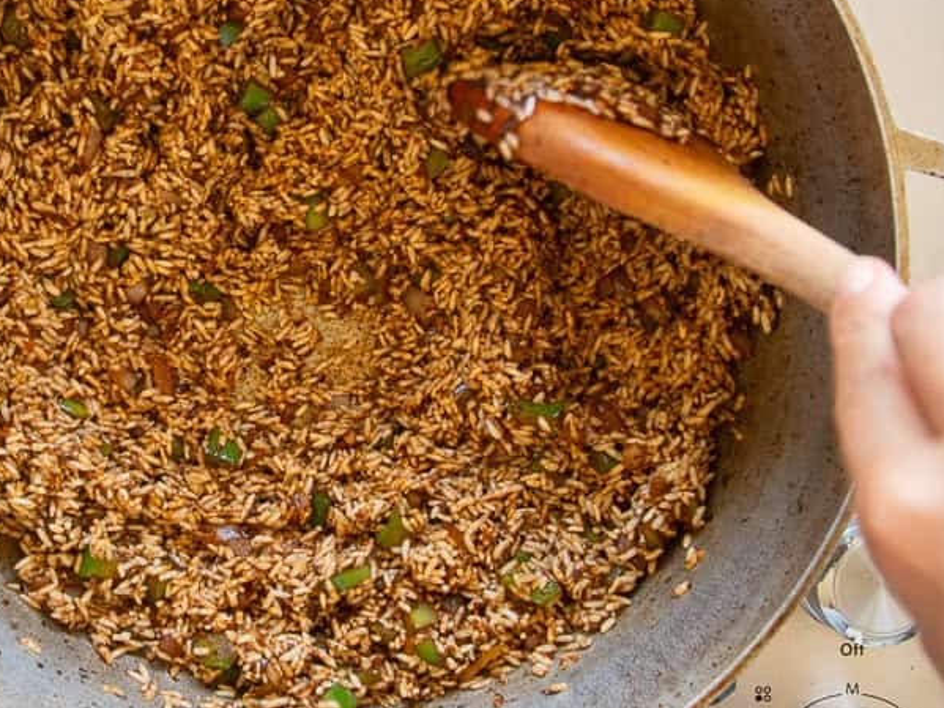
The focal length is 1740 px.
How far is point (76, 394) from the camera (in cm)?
64.6
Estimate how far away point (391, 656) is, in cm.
63.5
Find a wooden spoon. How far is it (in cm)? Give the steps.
Position in the image: (661, 185)
Edges: (449, 87), (839, 272)
Size in pixels = √((839 - 449)² + (272 - 87)²) = 432 px
Physical size ≈ 13.8 cm
Distance = focal length × physical size / size in pixels = 1740 × 13.8 / 432 = 55.6 cm
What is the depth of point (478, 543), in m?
0.636
